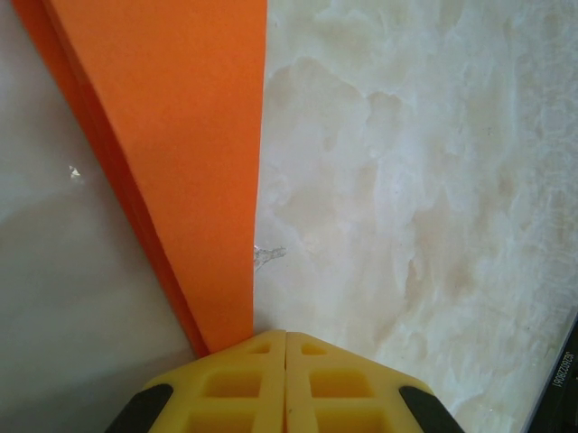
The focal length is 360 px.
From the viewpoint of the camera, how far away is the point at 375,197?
11.9 cm

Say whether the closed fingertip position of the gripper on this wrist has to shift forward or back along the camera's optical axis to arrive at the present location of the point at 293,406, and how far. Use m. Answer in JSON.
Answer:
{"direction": "back", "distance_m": 0.036}

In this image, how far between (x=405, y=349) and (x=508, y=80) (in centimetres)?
15.5

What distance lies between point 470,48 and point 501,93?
0.134ft

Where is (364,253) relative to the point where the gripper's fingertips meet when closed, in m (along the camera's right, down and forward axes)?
(0.026, -0.023, 0.024)

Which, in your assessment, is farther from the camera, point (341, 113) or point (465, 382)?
point (465, 382)

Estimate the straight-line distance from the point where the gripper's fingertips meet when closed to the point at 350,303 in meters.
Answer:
0.03

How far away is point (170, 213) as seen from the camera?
6.7 cm

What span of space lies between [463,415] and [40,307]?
0.20 meters

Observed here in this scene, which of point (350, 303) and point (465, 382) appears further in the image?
point (465, 382)

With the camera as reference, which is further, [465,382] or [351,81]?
[465,382]

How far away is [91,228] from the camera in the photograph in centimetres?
6.5

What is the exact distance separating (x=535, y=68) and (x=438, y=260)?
155 mm

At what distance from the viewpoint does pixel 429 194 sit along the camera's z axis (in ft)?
0.47

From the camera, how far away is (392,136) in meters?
0.12

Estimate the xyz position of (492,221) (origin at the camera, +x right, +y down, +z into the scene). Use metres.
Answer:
(0.111, 0.001, 0.187)

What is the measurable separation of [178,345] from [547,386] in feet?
1.05

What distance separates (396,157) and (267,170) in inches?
2.29

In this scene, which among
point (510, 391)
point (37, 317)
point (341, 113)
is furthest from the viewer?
point (510, 391)

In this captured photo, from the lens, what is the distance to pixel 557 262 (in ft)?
0.91

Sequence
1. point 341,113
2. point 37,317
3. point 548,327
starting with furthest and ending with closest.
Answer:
point 548,327 > point 341,113 > point 37,317

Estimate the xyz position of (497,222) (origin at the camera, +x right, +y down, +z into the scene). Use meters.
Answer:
(0.116, 0.002, 0.191)

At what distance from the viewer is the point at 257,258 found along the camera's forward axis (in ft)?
0.29

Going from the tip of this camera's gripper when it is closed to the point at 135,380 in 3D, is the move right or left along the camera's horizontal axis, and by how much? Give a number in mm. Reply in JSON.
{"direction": "left", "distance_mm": 31}

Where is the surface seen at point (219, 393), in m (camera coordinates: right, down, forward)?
(-0.013, 0.035, 0.072)

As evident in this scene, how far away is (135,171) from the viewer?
0.06 metres

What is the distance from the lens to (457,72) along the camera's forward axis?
5.97 inches
